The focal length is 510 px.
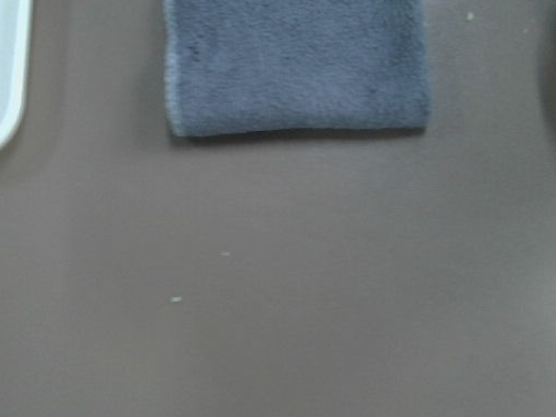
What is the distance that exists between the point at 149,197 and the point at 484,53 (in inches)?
6.93

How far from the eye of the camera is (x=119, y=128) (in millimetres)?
253

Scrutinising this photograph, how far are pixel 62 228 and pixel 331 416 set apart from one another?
0.154 m

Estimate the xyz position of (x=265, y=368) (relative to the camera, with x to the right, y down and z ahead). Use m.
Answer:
(-0.005, 0.072, 0.228)

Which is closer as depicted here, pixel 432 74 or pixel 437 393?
pixel 437 393

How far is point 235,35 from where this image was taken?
0.246m

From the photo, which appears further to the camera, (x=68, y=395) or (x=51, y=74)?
(x=51, y=74)

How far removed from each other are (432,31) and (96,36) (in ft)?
0.559

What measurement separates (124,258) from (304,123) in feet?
0.349

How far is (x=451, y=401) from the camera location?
0.723 feet

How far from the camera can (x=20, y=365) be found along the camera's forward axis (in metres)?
0.233

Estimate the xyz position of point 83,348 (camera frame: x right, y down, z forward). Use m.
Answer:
(-0.091, 0.065, 0.234)

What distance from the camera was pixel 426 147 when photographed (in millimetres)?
243

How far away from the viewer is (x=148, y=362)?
23.1 centimetres

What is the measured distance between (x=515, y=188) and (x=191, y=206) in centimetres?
15.0

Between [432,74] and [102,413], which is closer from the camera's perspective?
[102,413]

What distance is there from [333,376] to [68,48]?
210mm

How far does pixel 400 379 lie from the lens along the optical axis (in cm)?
22.4

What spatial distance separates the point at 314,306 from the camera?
9.12 inches

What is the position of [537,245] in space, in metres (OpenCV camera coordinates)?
(0.115, 0.017, 0.231)

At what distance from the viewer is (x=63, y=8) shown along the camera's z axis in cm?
26.7
